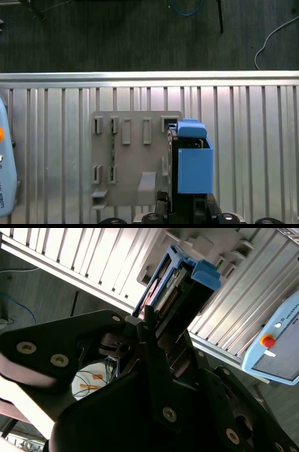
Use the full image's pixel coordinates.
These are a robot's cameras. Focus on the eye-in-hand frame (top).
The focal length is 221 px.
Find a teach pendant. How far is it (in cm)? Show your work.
Location: (2, 161)
Edges: (6, 111), (6, 216)
Span in the image = 216 - 111 = 105 px
Real span ≈ 21.8 cm
Depth = focal length · real span / span in the image = 221 · 21.8 / 105 = 45.9 cm
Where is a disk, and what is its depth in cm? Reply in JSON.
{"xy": [192, 161], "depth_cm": 12.1}
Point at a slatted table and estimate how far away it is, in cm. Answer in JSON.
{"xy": [262, 149], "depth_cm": 53.0}
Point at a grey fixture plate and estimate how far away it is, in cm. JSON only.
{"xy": [129, 155], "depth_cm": 50.3}
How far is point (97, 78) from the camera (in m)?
0.515
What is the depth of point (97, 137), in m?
0.502
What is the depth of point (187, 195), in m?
0.126
